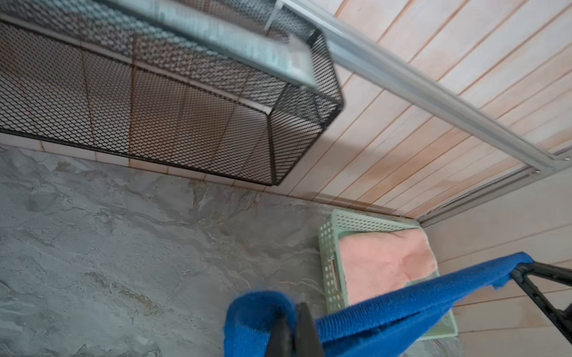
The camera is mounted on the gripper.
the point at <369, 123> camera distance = 466 mm
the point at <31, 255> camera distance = 357 mm
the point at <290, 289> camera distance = 515 mm
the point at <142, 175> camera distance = 479 mm
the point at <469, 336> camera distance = 724 mm
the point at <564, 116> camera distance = 498 mm
